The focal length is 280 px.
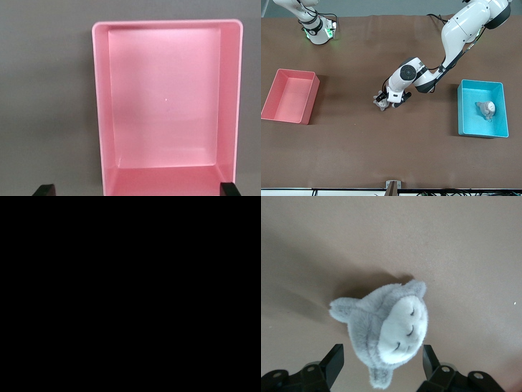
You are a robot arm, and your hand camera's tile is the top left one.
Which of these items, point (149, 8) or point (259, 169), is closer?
point (149, 8)

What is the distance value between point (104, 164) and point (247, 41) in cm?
35.8

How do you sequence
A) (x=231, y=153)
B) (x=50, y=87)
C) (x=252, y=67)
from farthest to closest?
(x=50, y=87), (x=252, y=67), (x=231, y=153)

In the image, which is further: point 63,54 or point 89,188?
point 89,188

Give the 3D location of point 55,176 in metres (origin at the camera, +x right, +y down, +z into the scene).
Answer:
(-0.161, 0.169, 0.625)

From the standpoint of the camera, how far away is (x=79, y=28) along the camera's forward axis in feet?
1.760

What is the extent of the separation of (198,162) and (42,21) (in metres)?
0.428

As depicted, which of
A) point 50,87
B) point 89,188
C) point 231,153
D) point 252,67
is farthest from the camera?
point 89,188

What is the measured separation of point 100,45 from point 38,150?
0.276 meters

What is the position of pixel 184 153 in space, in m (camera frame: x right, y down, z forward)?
(0.116, 0.120, 0.591)

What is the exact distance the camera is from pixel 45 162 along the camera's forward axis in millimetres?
618

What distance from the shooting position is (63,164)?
61.7 cm

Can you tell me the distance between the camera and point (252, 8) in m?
0.501

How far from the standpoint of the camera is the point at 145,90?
22.04 inches

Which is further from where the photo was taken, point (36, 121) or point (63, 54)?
point (36, 121)

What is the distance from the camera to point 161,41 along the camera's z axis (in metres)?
0.531

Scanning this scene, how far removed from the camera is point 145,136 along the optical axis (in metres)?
0.586

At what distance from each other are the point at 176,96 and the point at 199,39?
121 millimetres

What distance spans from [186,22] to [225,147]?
0.258m

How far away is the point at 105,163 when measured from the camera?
520 millimetres

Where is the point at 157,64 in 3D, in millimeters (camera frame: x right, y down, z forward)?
(53, -67, 544)

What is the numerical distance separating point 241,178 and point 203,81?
239 millimetres

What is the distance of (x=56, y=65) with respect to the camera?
559mm
